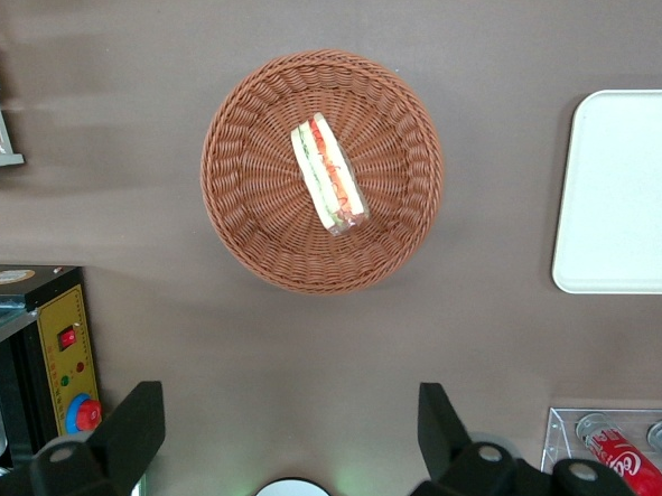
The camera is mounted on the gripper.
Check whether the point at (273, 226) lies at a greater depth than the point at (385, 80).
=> yep
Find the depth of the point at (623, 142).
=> 55.4 cm
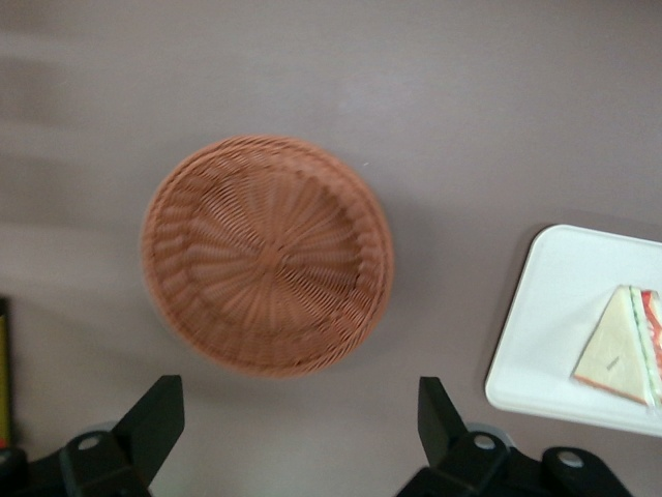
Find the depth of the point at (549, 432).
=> 57.9 cm
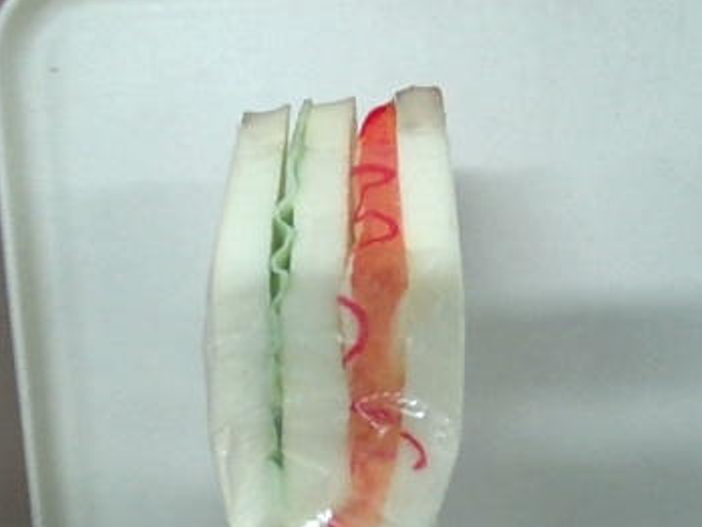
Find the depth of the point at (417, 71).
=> 27.1 cm
